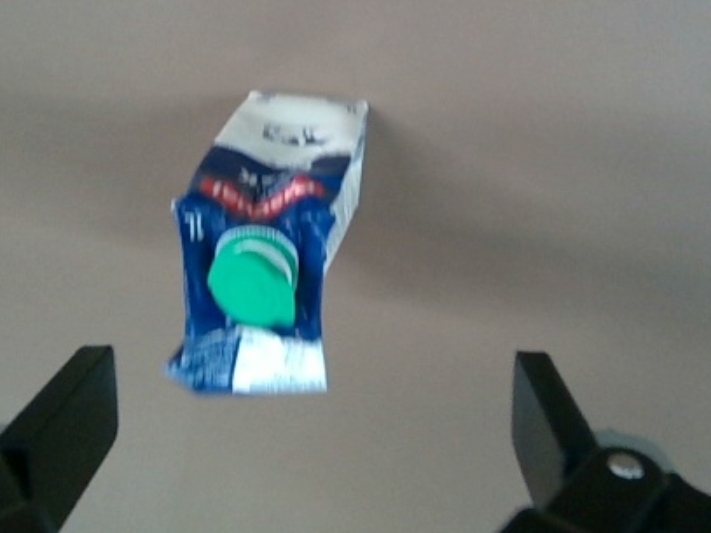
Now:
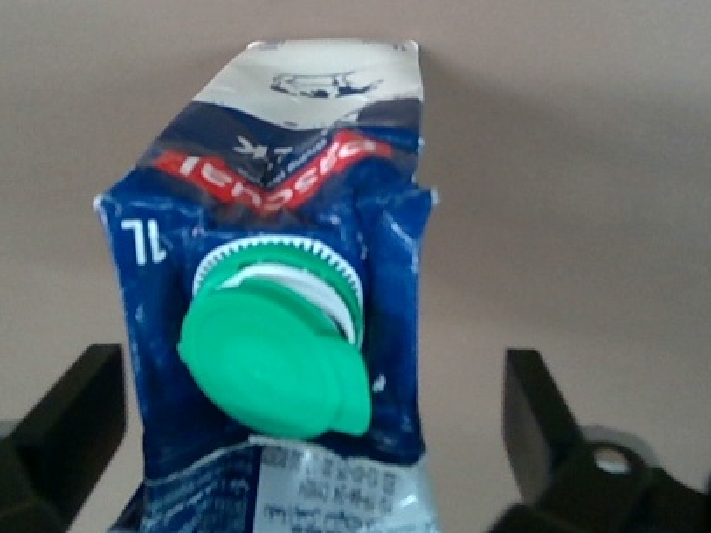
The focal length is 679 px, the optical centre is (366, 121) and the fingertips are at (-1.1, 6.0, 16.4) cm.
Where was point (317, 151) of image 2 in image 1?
[284, 185]
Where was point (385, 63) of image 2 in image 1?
[338, 122]
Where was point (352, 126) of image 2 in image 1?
[305, 173]
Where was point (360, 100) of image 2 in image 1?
[316, 150]
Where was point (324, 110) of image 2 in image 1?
[294, 155]
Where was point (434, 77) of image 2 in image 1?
[377, 128]
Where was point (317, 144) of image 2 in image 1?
[284, 180]
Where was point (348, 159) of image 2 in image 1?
[298, 195]
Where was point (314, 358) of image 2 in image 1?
[271, 290]
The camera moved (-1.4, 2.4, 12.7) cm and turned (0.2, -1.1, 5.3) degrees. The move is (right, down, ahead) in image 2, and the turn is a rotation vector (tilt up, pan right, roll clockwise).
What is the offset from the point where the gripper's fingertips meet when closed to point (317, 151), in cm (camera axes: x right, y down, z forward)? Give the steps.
Same point in image 1: (284, 185)
Lens distortion: small
With the camera's turn undone = (284, 185) rotated by (-0.2, 1.1, -5.3) degrees = (304, 194)
Parallax in y = 194 − 151 = 43 px
Pixels from centre = 194 − 121 = 73 px
Depth = (focal length × move down − pixels from centre × move ahead) ÷ parallax = (679 × 2.4 − 73 × 12.7) ÷ 43 = (1629.6 − 927.1) ÷ 43 = 702.5 ÷ 43 = 16.3 cm
Right of the camera = (x − centre x) × depth ÷ focal length = (317 − 366) × 16.3 ÷ 679 = -1.2 cm
Down from the camera = (y − centre y) × depth ÷ focal length = (151 − 121) × 16.3 ÷ 679 = 0.7 cm
Offset = (right, down, depth) − fingertips = (-1.2, 0.7, 16.3) − (-1.1, 6.0, 16.4) = (-0.1, -5.3, -0.1) cm
Between the fingers? no
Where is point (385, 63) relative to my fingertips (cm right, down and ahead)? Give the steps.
Same point in image 1: (338, 122)
Lens distortion: small
With the camera's turn undone = (338, 122) rotated by (-0.2, 1.1, -5.3) degrees = (351, 126)
Parallax in y = 126 − 63 = 63 px
Pixels from centre = 126 − 121 = 5 px
Depth = (focal length × move down − pixels from centre × move ahead) ÷ parallax = (679 × 2.4 − 5 × 12.7) ÷ 63 = (1629.6 − 63.5) ÷ 63 = 1566.1 ÷ 63 = 24.9 cm
Right of the camera = (x − centre x) × depth ÷ focal length = (385 − 366) × 24.9 ÷ 679 = 0.7 cm
Down from the camera = (y − centre y) × depth ÷ focal length = (63 − 121) × 24.9 ÷ 679 = -2.1 cm
Offset = (right, down, depth) − fingertips = (0.7, -2.1, 24.9) − (-1.1, 6.0, 16.4) = (1.8, -8.1, 8.5) cm
Between the fingers? no
